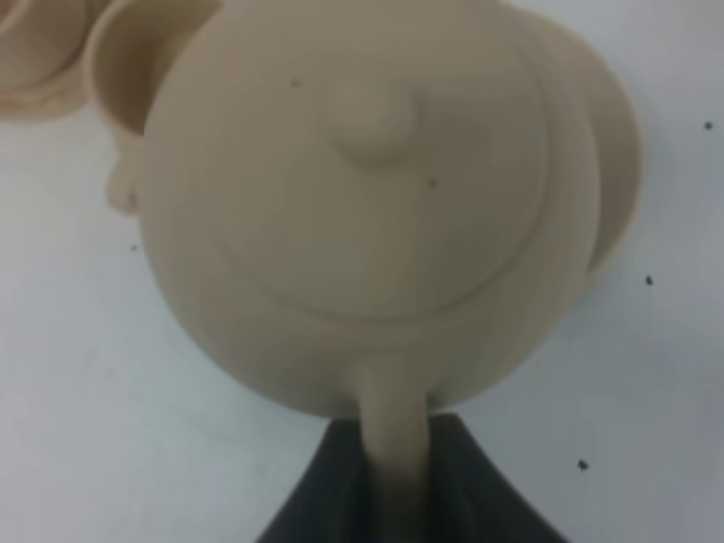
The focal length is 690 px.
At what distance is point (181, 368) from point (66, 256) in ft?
0.182

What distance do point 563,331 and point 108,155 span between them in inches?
6.65

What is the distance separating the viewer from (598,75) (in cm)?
24.1

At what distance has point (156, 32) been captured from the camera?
0.734 ft

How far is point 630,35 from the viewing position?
248 mm

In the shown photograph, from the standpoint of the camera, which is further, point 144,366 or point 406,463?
point 144,366

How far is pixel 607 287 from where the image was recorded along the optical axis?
239 millimetres

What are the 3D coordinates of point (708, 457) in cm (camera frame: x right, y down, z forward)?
(11.8, 6.3, 23.6)

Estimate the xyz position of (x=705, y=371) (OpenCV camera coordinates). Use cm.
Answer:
(11.8, 3.4, 23.8)

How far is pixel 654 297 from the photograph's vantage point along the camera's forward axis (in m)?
0.239

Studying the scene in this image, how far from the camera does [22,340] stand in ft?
0.778

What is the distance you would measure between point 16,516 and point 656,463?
0.216m

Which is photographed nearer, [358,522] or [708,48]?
[358,522]

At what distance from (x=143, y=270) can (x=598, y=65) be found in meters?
0.173

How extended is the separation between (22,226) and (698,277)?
0.767 ft

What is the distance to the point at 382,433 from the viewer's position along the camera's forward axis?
4.06 inches

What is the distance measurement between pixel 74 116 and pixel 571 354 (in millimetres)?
191

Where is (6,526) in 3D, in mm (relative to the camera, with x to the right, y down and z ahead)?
(-119, 85, 233)

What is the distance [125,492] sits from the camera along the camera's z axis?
234mm

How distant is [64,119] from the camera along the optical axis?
0.797ft
